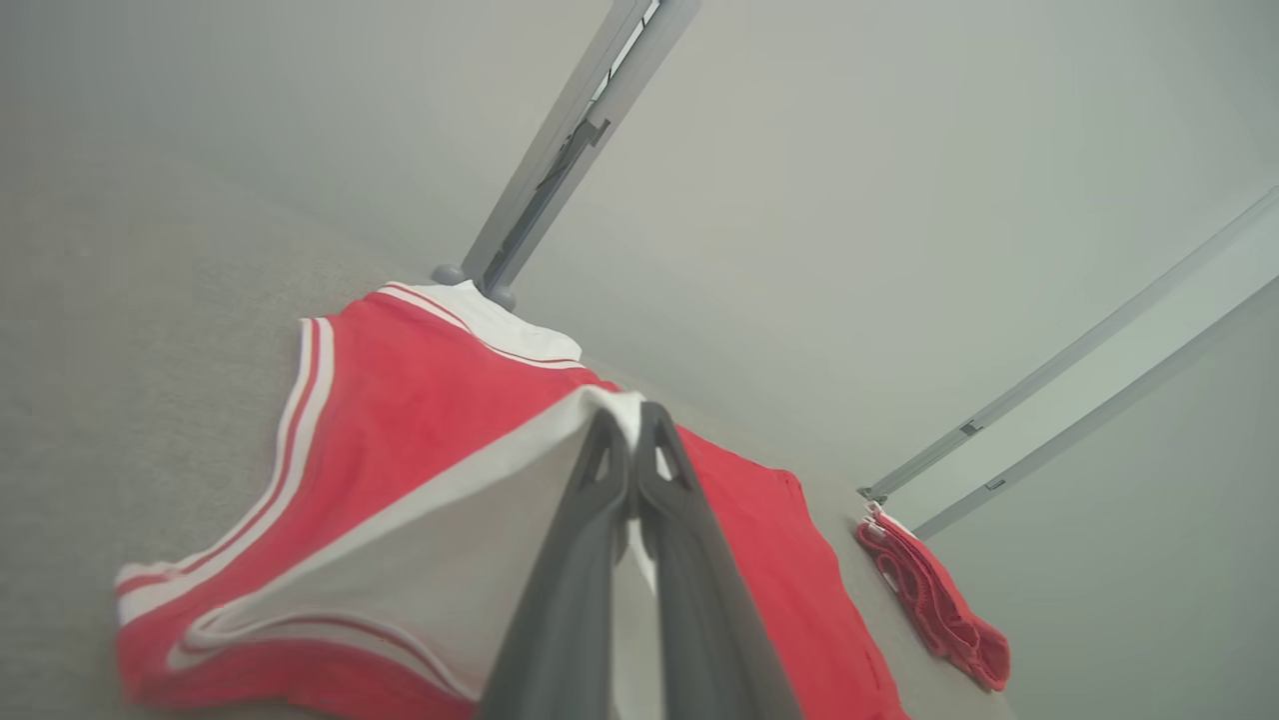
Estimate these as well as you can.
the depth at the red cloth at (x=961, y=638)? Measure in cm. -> Looks like 42.6cm.
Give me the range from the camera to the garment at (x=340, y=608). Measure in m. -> That's 0.145m.
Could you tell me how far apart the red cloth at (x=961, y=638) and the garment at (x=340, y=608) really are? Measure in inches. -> Looks like 19.7in.
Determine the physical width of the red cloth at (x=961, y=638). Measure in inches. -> 1.9in or so.
